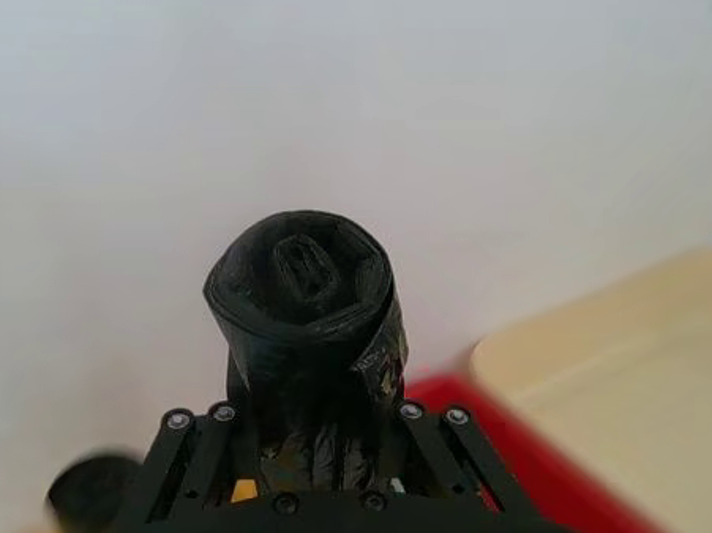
Estimate how far from the lens the surface at <460, 19> is. [inches] Answer in JSON.
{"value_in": 15.4}
I want to know how far the surface at <174, 276> is from the camera. [inches] Answer in JSON.
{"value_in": 13.9}
which one is more distant the surface at <382, 401> or the surface at <539, 481>
Answer in JSON.
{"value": "surface at <539, 481>"}
depth from camera for the surface at <505, 136>
[inches] Answer in JSON.
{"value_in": 17.6}
Under 30 inches from the camera, the surface at <406, 52>? Answer in JSON.
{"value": true}
Does the surface at <529, 470> sit beyond the 30 inches mark from the camera? Answer in JSON.
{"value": false}
Work out how far the surface at <539, 481> is from the surface at <174, 276>. [inches] Answer in JSON.
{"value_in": 10.8}
Could you tell me how far apart the surface at <382, 401> and the surface at <505, 136> really are (inches)? Answer in JSON.
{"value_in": 13.3}
